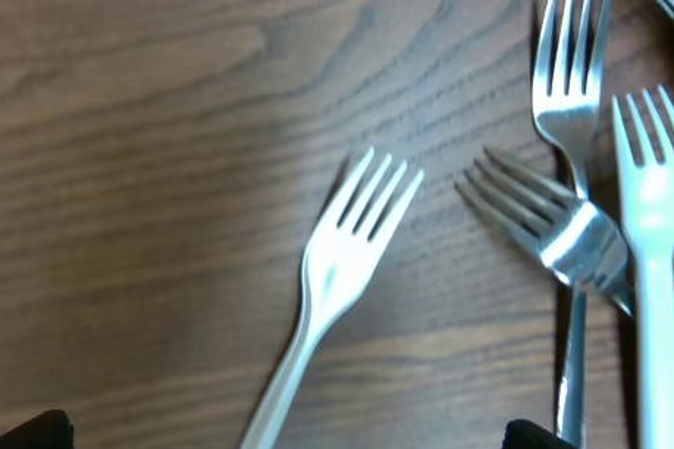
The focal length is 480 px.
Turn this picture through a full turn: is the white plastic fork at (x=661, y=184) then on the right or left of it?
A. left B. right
B.

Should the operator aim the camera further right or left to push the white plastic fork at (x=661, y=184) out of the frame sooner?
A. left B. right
A.

